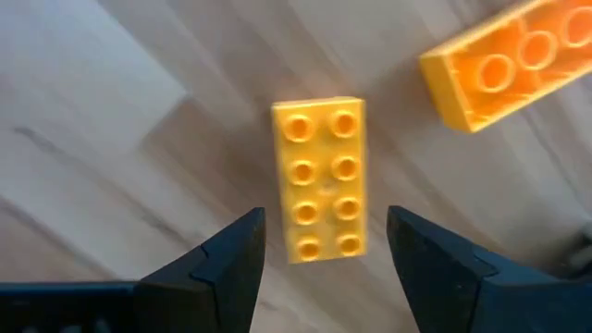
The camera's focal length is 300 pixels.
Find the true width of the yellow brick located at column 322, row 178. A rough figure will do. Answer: 0.03 meters
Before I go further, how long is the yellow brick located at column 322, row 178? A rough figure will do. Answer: 0.06 meters
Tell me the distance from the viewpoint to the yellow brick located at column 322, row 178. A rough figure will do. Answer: 0.11 meters
